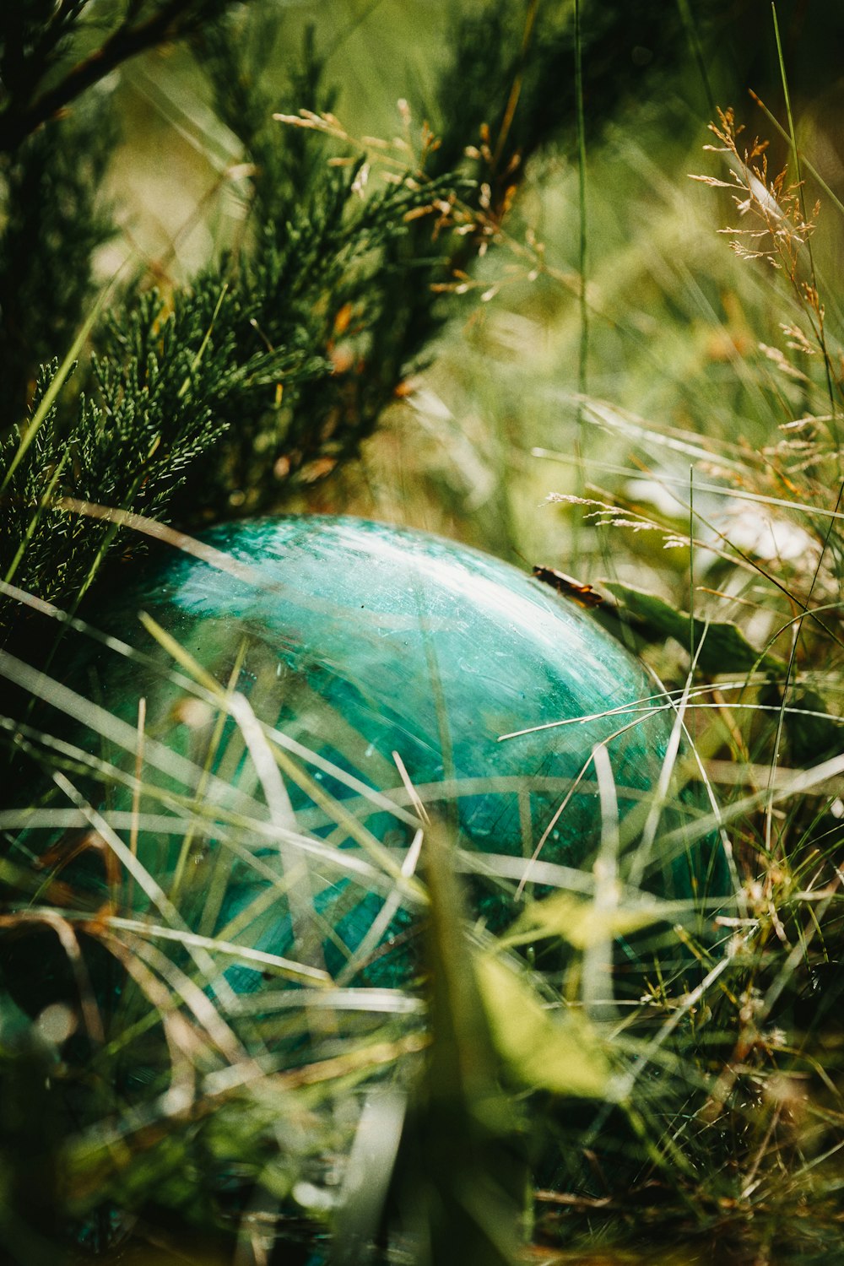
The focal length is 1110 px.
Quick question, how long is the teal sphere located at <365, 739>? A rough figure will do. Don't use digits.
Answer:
Twenty-one centimetres.
